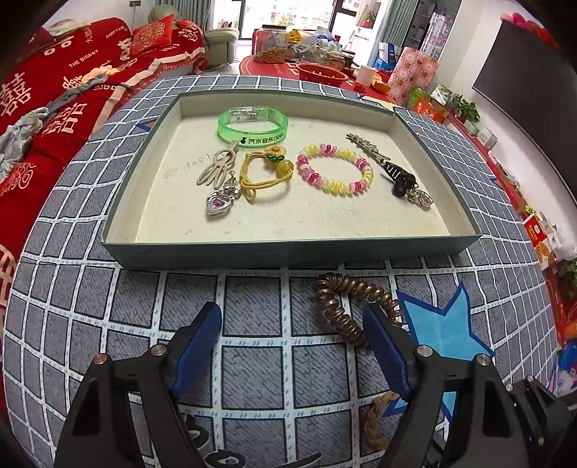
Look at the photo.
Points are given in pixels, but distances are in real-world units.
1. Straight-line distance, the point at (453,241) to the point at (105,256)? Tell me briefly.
About 10.5 in apart.
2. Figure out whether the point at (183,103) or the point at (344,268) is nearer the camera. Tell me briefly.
The point at (344,268), by the look of it.
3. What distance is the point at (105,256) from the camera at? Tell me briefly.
The point at (105,256) sits about 4.8 in away.
